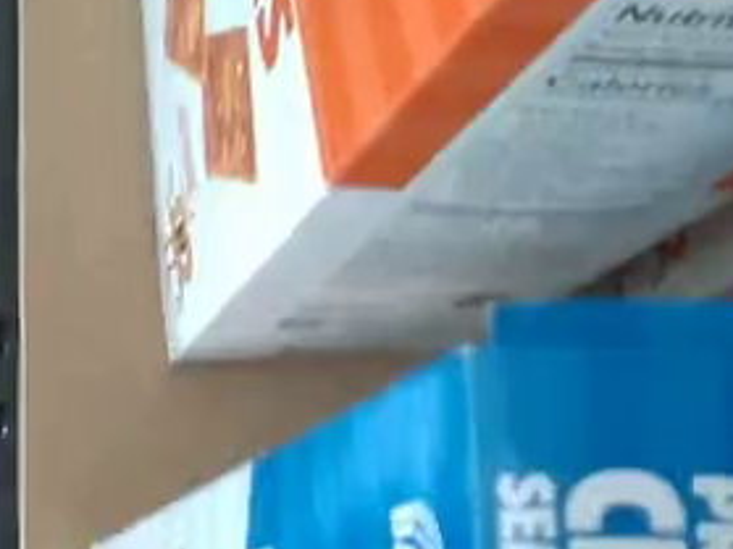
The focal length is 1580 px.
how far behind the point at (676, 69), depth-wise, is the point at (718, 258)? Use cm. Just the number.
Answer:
14.9
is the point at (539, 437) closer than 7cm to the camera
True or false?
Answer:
False.
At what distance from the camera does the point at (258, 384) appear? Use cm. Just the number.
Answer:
35.2
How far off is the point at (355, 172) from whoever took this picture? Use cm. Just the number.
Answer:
22.2
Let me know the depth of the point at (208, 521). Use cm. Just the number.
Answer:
23.2
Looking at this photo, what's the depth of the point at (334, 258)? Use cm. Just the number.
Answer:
26.8
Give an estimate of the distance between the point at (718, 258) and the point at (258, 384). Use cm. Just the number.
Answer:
10.4
